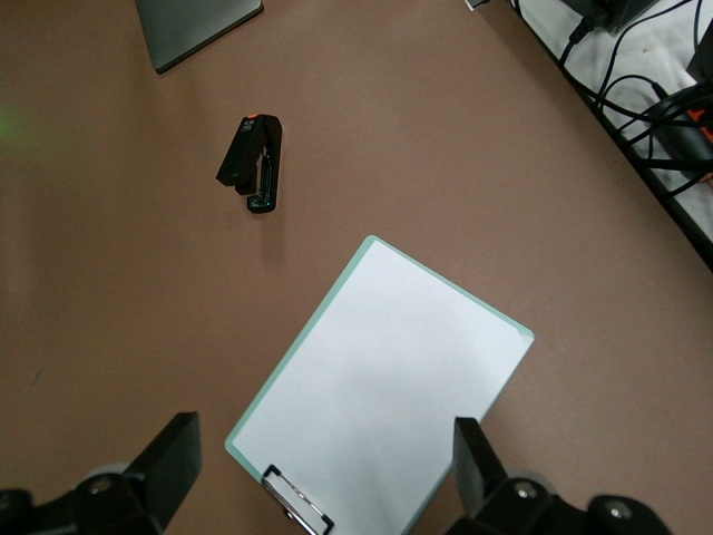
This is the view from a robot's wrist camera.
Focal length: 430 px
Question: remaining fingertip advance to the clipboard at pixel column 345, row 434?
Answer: 0.292 metres forward.

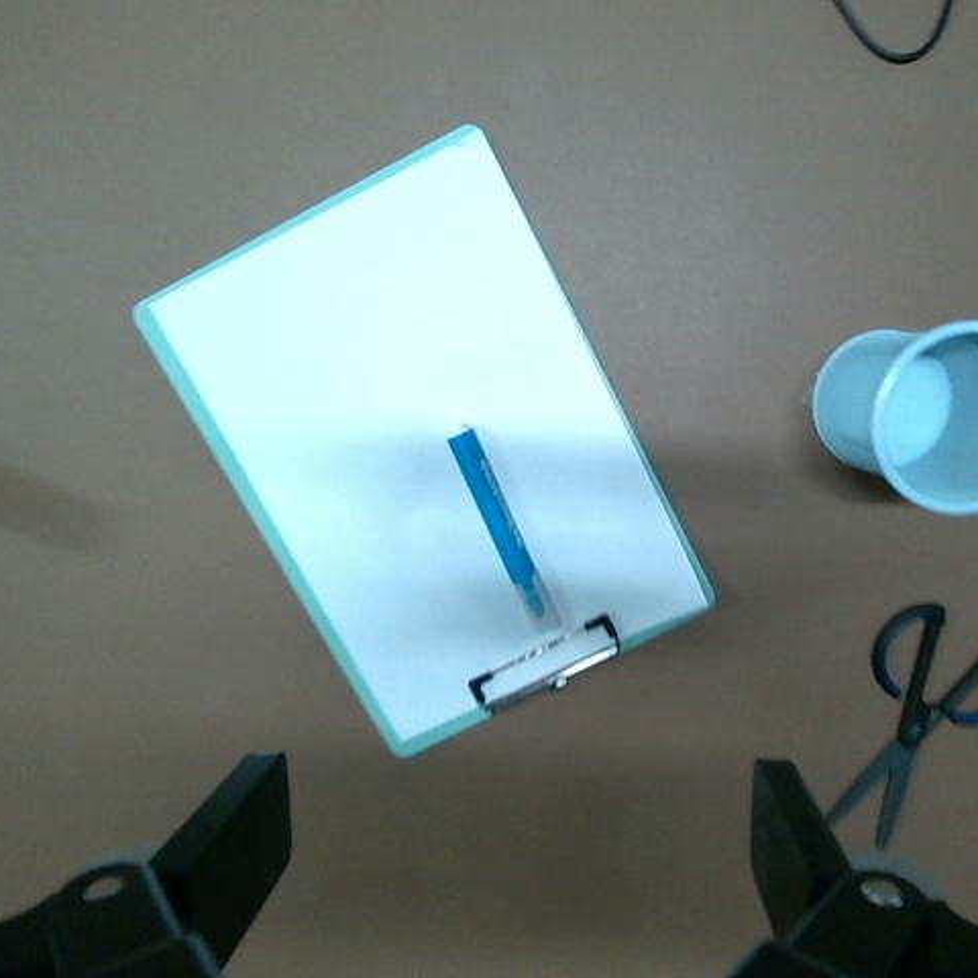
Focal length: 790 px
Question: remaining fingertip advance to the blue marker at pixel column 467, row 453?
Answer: 0.289 metres forward.

